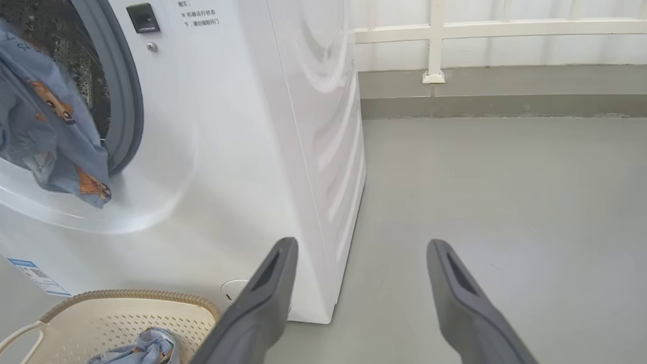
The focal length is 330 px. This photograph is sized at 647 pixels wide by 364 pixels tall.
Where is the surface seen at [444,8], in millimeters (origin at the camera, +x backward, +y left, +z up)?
(-883, -329, 473)

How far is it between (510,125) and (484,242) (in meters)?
0.474

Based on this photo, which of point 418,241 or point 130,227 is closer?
point 130,227

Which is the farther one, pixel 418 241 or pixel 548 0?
pixel 548 0

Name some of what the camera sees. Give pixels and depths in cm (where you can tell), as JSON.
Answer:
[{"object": "white railing", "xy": [524, 29], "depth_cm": 86.9}, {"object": "basket", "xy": [12, 355]}]

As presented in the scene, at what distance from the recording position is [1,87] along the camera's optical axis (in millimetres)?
314

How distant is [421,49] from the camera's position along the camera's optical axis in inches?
41.27

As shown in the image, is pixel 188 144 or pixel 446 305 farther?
pixel 188 144

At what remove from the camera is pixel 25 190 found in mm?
464

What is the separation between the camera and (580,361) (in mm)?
395

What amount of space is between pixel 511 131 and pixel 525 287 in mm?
523

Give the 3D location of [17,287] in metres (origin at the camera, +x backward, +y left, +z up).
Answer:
(-0.707, 0.642, -0.221)

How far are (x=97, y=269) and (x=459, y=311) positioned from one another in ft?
1.958

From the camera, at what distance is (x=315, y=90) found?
389 millimetres

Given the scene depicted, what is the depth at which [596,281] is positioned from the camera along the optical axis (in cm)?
47.9

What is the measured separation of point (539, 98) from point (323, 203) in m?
0.802

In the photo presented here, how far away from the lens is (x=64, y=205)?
0.465m

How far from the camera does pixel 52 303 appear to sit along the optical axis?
2.118 feet
